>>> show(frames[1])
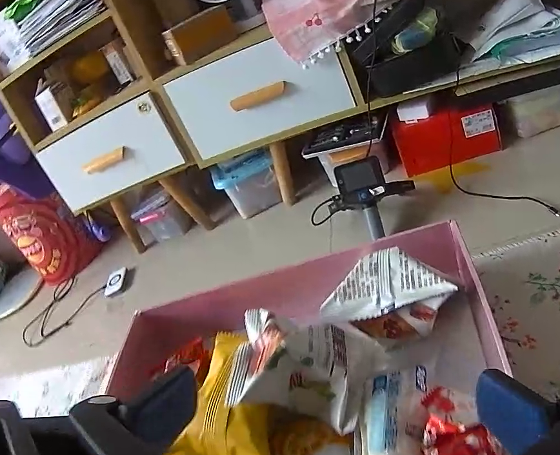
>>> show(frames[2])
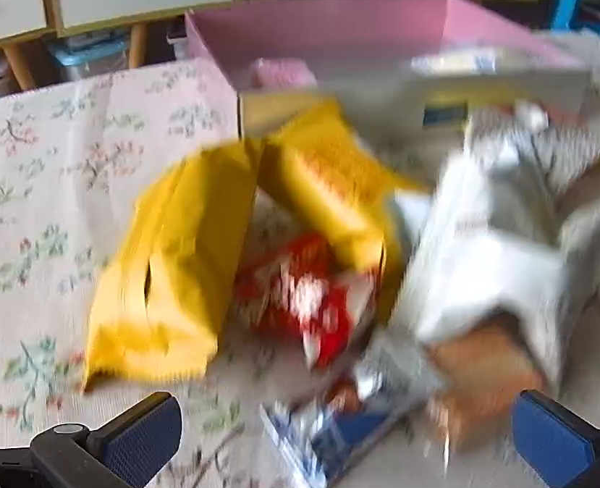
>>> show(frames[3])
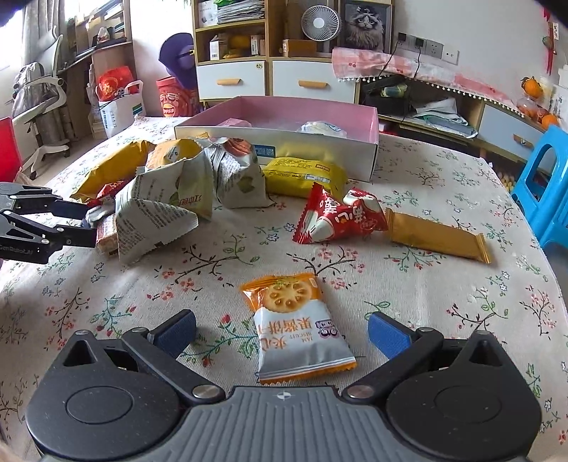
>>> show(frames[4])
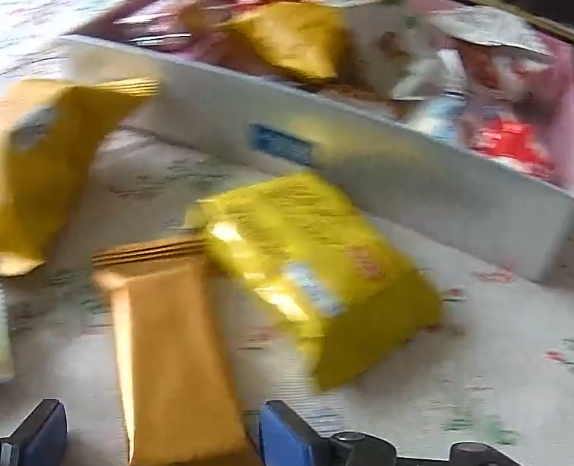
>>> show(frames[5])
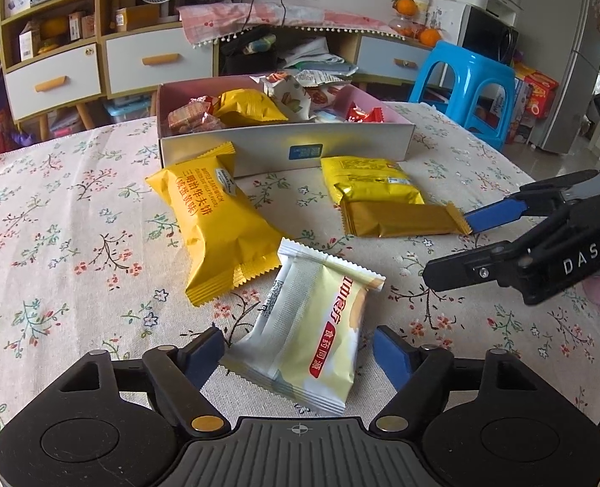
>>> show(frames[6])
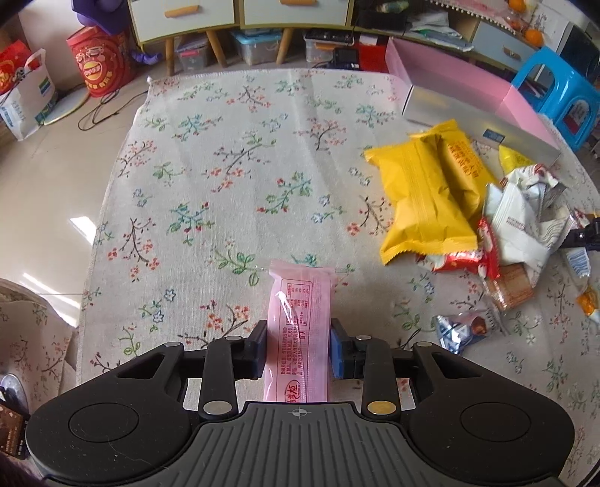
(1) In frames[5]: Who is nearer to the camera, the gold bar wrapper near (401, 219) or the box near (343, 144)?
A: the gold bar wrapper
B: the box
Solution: A
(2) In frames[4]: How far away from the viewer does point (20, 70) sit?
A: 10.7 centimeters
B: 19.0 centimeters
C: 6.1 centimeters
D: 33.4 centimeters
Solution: D
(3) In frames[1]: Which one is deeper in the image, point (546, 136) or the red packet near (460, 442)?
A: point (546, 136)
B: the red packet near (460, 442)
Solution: A
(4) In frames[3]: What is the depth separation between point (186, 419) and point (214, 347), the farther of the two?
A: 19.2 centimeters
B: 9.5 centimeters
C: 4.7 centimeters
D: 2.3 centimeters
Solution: B
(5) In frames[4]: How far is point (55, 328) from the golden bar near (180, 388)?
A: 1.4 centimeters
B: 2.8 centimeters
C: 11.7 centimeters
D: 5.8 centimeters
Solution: D
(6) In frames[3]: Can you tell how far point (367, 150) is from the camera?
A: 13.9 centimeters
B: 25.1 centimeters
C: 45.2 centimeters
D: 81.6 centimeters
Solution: B
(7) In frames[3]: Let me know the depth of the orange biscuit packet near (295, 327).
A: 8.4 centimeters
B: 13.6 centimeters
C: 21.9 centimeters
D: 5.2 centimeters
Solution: B
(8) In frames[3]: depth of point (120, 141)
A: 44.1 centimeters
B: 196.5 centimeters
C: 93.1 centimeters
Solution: A
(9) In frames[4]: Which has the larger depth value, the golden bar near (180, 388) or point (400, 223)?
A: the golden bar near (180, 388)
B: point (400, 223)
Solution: B
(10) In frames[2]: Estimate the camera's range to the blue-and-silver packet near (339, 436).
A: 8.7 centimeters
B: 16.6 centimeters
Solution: B
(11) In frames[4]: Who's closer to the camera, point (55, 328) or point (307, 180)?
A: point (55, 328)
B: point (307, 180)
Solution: A
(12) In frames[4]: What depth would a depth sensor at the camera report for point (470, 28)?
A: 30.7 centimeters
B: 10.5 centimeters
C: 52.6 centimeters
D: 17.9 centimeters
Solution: A
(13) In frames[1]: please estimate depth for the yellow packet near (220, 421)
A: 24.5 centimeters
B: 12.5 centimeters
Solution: A
